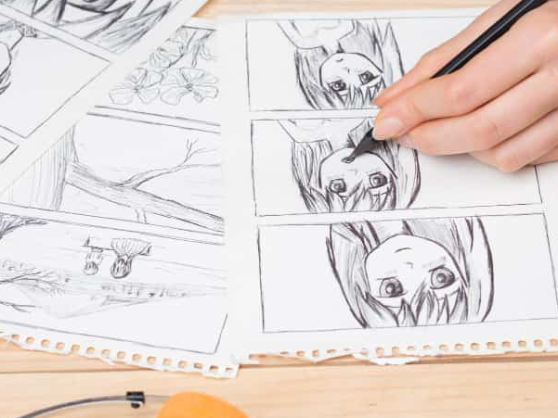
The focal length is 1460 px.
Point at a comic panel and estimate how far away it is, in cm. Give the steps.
Pixel: (406, 272)
Opposite edges: (261, 278), (551, 267)
Apparent size = sqrt((551 - 261)^2 + (278 - 267)^2) = 290 px
Physical size ≈ 12.3 cm
Depth = focal length * physical size / apparent size = 1460 * 12.3 / 290 = 61.9 cm
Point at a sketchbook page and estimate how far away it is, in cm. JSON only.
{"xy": [378, 208], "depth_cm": 64.2}
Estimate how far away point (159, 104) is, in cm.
68.2
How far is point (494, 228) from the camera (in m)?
0.64
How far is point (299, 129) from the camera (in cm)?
67.2
